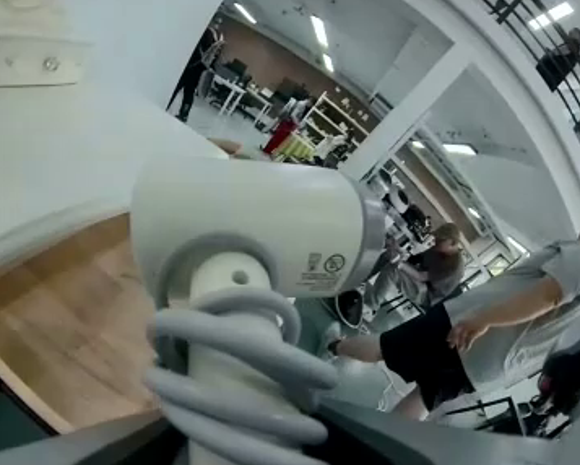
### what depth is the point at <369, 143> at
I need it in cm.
278.2 centimetres

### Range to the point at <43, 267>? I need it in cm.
20.7 centimetres

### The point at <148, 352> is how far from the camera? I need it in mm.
225 millimetres

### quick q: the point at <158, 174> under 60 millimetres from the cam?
no

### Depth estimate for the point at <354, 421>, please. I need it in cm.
7.1 centimetres

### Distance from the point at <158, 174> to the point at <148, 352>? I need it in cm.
22.4 centimetres

